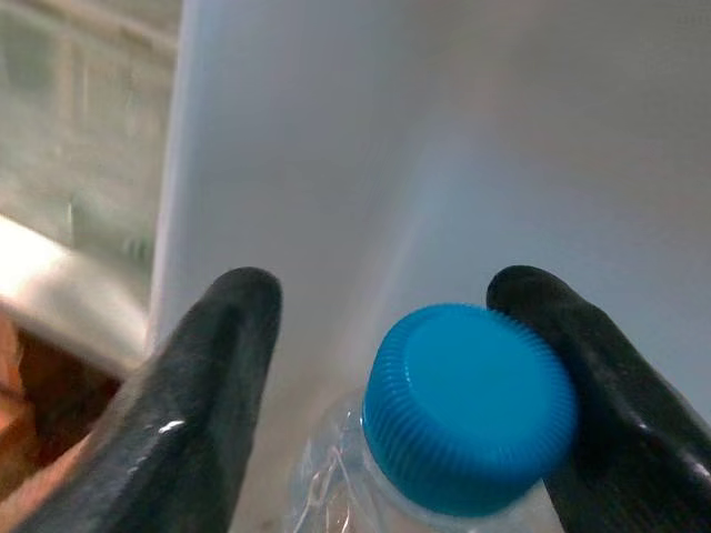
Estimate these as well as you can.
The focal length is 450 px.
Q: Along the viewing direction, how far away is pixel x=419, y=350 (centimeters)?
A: 6.9
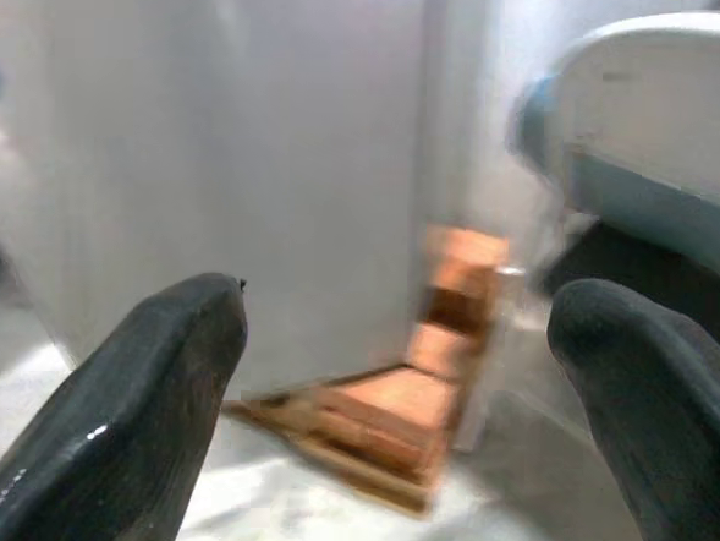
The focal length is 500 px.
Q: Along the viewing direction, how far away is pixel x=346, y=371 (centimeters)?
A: 78.8
